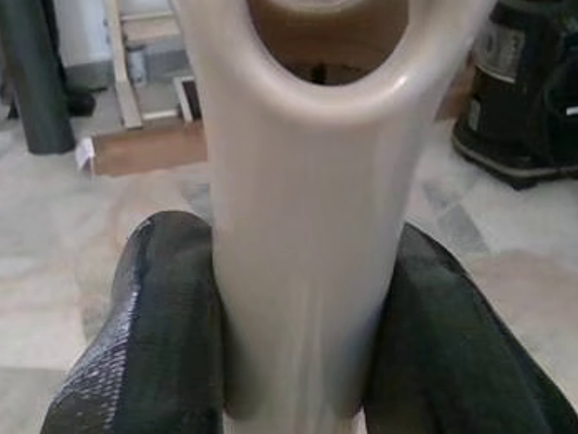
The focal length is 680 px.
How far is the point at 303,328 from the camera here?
0.248 ft

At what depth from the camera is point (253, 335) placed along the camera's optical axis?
7.7 cm

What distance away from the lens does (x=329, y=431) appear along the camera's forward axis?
0.303 feet

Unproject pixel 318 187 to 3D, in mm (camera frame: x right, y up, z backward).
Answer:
(3, 3, -64)

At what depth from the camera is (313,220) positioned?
6.6 centimetres

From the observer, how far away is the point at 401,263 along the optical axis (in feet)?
0.281

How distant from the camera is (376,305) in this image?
0.260 feet

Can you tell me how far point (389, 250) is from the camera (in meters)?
0.075

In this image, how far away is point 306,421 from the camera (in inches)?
3.49

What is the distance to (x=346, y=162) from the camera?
0.063 meters
